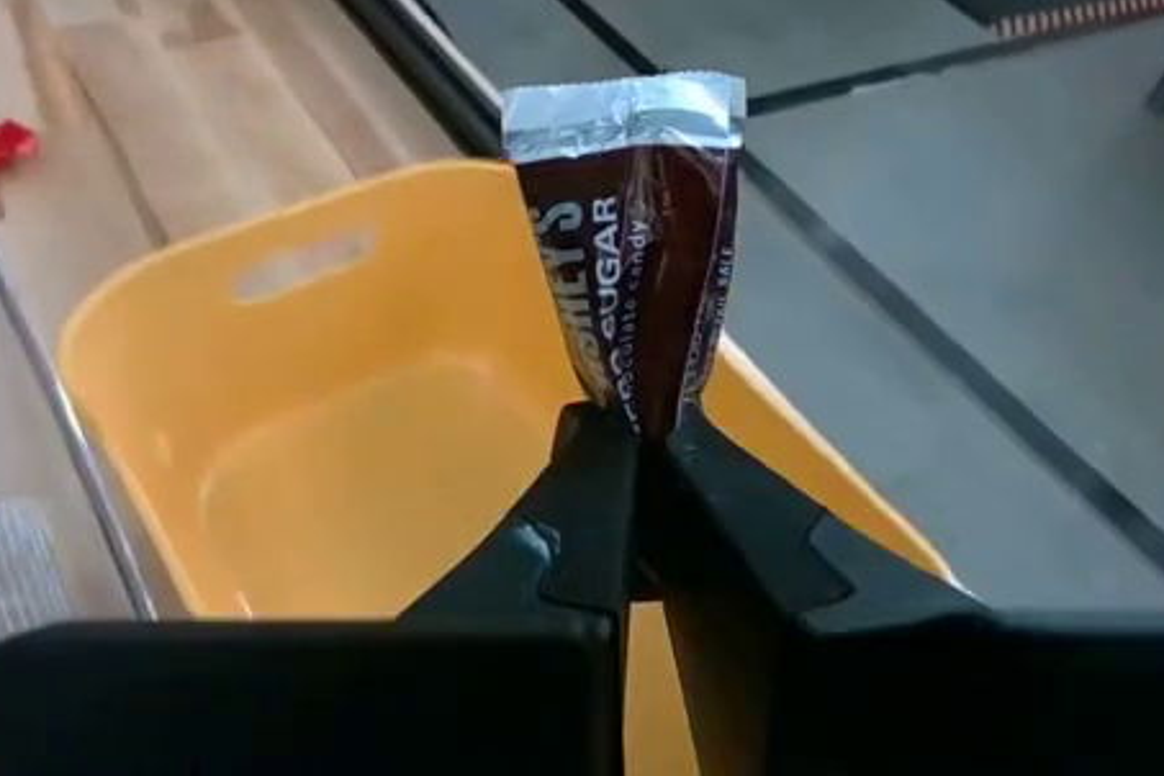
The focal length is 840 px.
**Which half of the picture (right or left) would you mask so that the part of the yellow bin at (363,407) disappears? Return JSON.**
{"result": "left"}

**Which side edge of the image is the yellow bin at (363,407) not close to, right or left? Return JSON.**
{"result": "right"}

